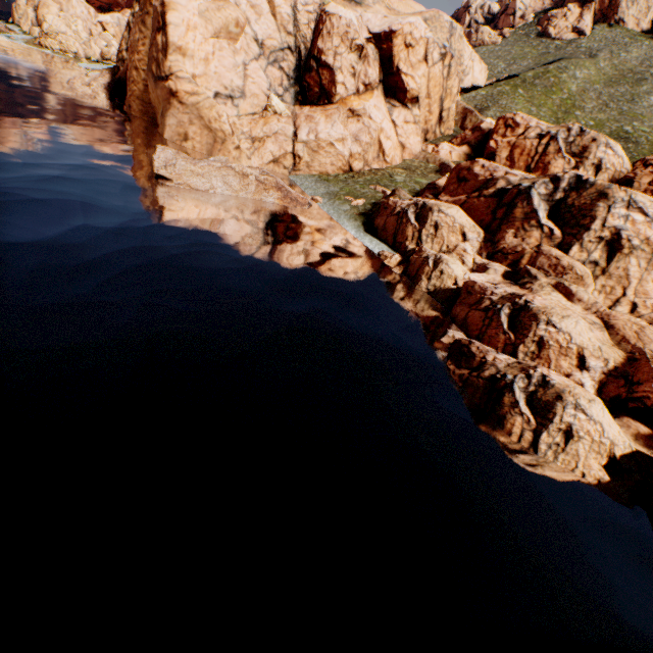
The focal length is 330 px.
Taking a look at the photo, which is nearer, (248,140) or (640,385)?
(640,385)

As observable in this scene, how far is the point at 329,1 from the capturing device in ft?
141

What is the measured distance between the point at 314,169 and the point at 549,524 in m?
39.0

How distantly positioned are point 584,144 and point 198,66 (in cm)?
4669

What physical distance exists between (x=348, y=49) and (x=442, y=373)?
4586 cm

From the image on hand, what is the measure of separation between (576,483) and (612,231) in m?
17.0

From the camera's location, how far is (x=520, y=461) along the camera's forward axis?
11.6 metres

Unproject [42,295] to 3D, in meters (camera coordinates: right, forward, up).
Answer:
(-9.75, 11.20, 1.07)

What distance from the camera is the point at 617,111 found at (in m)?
64.3

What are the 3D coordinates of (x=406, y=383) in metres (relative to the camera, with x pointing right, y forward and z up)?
(3.27, 13.33, -2.31)

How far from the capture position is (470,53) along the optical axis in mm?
65500

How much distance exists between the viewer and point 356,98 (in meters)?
43.2

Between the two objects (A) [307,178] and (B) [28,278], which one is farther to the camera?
(A) [307,178]

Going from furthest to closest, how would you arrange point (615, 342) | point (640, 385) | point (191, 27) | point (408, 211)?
1. point (191, 27)
2. point (408, 211)
3. point (615, 342)
4. point (640, 385)

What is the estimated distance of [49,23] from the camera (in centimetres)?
6694

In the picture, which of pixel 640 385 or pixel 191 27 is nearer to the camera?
pixel 640 385

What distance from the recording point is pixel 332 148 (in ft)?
126

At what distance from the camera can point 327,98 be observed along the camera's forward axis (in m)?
43.3

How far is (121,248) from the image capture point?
15.1 meters

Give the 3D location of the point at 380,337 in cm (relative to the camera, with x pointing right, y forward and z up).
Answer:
(256, 1559, -51)

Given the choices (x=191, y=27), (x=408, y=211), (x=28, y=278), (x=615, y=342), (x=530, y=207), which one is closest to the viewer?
(x=28, y=278)

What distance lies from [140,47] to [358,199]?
29.9 m

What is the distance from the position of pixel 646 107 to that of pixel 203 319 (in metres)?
96.0
